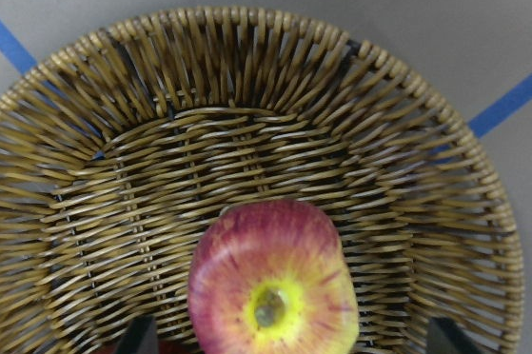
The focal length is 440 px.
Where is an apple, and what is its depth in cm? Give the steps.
Position in the image: (273, 303)
Edges: (189, 305), (352, 284)
Apparent size = √((352 - 189)² + (305 - 284)²) = 164 px
Real size ≈ 6.8 cm
Depth = focal length · real size / apparent size = 440 · 6.8 / 164 = 18.2 cm
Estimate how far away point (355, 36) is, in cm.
21.3
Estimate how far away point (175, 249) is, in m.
0.236
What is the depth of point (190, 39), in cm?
18.6
